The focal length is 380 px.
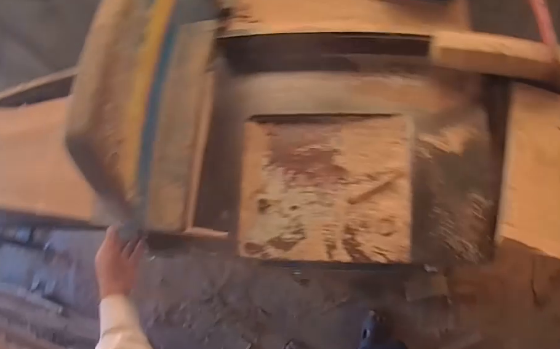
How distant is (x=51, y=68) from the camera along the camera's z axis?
3.845 feet

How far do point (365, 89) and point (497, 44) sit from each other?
0.275 m

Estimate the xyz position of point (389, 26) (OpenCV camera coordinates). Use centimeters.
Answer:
(23.0, -32.9, 75.3)

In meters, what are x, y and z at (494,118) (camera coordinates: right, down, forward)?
(0.410, -0.118, 0.640)

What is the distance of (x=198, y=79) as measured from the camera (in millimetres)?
607

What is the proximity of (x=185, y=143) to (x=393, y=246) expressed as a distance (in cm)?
39.0

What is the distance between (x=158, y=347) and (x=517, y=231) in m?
1.538

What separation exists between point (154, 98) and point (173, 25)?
0.520ft

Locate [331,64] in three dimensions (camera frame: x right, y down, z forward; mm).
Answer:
(106, -239, 782)

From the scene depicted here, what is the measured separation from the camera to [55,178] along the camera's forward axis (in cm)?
85.8

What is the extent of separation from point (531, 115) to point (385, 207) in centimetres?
33.5

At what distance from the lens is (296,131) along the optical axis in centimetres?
72.0

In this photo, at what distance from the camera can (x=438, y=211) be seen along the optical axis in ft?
2.011

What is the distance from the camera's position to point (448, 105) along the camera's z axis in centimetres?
66.3

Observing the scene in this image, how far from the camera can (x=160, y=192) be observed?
0.560 m

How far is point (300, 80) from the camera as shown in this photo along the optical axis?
78.1 cm

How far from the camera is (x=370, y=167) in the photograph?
66.9cm
